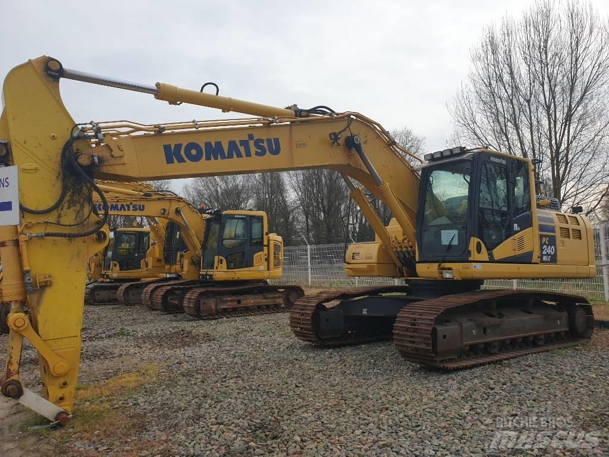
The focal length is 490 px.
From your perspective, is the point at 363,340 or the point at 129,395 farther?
the point at 363,340

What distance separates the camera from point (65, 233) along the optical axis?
441cm

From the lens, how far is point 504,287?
1214 cm

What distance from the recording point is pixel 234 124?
19.2ft

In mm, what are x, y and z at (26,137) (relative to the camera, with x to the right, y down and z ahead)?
(-2478, -814, 4387)

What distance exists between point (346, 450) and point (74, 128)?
373cm

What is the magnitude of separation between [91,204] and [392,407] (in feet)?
11.3

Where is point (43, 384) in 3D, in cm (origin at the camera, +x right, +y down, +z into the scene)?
(-230, 137, 433)

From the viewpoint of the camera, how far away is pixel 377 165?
22.7 feet

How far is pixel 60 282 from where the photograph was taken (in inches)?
171

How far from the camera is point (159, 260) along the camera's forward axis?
18.0 meters

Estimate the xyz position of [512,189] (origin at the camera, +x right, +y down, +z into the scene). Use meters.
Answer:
(2.94, -0.55, 6.96)

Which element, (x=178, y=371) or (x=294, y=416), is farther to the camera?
(x=178, y=371)

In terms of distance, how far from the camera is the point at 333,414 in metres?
4.54

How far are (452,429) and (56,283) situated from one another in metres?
3.61

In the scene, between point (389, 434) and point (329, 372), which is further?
point (329, 372)

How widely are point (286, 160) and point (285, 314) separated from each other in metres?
7.46

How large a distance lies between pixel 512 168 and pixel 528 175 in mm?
365

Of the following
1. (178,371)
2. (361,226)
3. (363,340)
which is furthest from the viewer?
(361,226)

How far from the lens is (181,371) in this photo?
6359 millimetres

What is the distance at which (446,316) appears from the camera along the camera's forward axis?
6223 millimetres

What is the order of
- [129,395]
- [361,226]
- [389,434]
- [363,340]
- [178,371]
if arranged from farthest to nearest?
[361,226], [363,340], [178,371], [129,395], [389,434]

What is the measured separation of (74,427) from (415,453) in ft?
9.66
